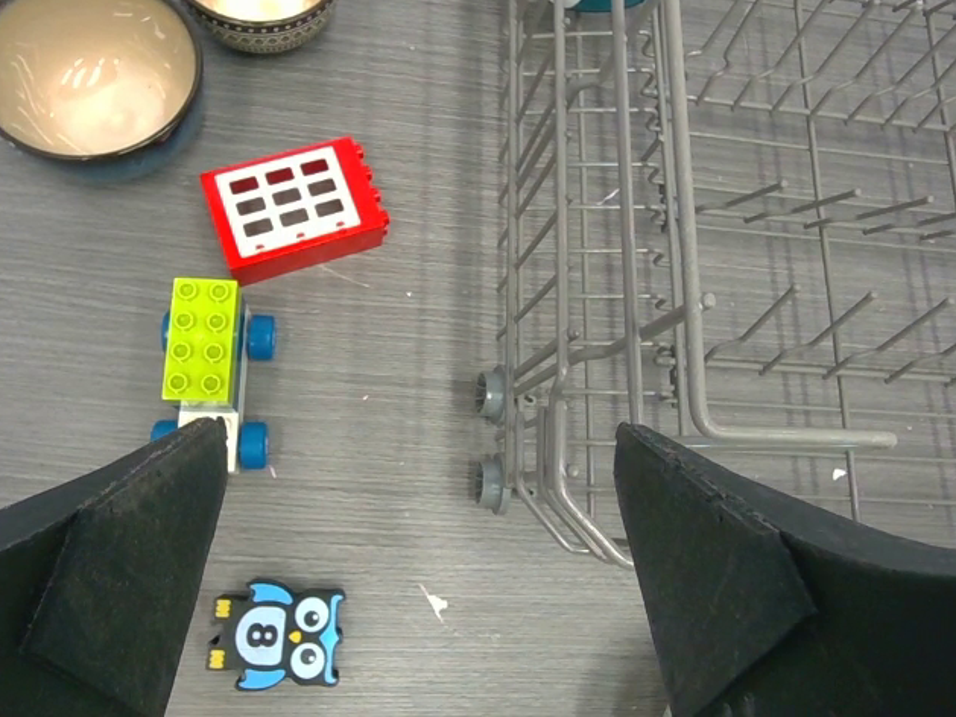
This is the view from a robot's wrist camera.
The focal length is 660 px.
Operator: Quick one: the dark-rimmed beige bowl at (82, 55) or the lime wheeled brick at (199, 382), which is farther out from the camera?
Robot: The dark-rimmed beige bowl.
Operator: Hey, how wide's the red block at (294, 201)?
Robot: Approximately 9.6 cm.
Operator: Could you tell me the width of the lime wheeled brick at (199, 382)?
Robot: Approximately 3.3 cm.
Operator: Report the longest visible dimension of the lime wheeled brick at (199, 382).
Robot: Approximately 6.3 cm.
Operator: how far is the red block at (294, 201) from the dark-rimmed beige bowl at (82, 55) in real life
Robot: Approximately 15.3 cm.
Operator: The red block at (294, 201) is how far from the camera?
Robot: Approximately 39.0 cm.
